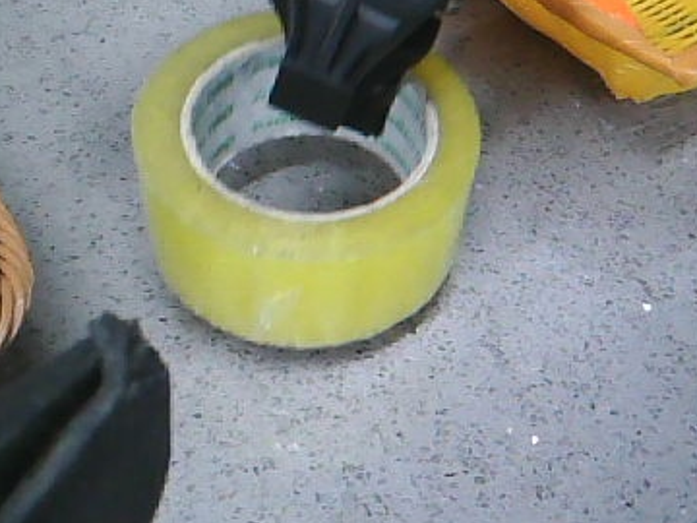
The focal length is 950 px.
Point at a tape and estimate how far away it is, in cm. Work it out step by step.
Position in the image: (289, 277)
Endpoints: (135, 144), (459, 228)
Size in the image = sqrt((459 - 135)^2 + (228 - 144)^2) = 335 px
Physical size ≈ 10.7 cm
Distance from the camera = focal length * physical size / size in the image = 950 * 10.7 / 335 = 30.3 cm
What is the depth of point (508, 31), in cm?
45.6
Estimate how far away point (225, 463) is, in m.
0.301
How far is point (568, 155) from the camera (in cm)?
40.4
